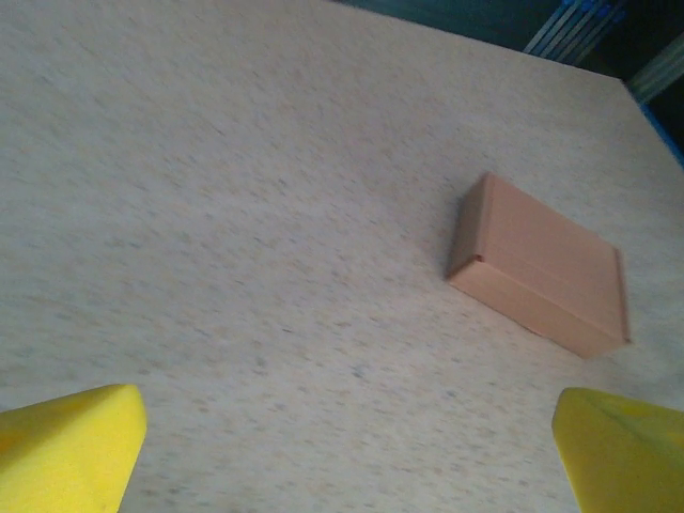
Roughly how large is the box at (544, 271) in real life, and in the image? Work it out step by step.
True size ≈ 16.2 cm
Opposite edges: (458, 221), (628, 320)
Size in the image = √((628 − 458)² + (320 − 221)²) = 197 px
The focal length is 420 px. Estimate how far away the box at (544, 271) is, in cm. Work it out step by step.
Depth = focal length × true size ÷ size in the image = 420 × 16.2 ÷ 197 = 34.5 cm
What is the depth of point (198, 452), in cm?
21.7
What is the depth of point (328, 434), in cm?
24.7
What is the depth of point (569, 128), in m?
0.560
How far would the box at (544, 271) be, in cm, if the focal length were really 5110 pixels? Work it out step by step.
Depth = focal length × true size ÷ size in the image = 5110 × 16.2 ÷ 197 = 420.2 cm
